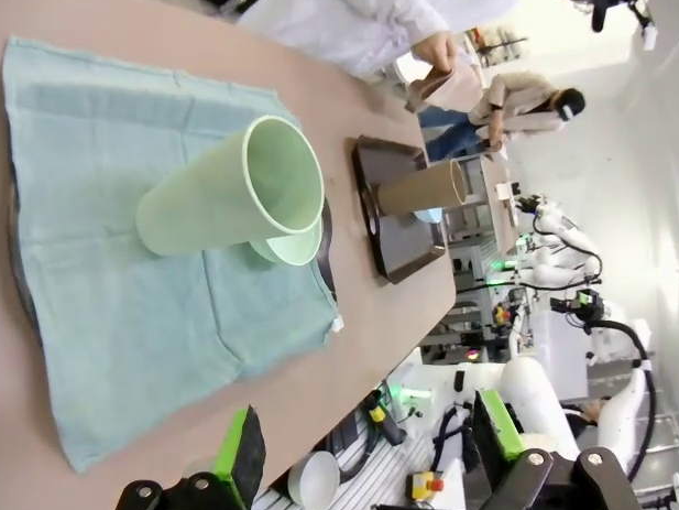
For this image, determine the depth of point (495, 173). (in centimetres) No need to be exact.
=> 247
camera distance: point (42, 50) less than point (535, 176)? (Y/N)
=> Y
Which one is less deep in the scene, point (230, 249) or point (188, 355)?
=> point (188, 355)
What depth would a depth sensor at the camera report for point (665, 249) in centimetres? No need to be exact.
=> 329
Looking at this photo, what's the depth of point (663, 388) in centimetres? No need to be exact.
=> 336
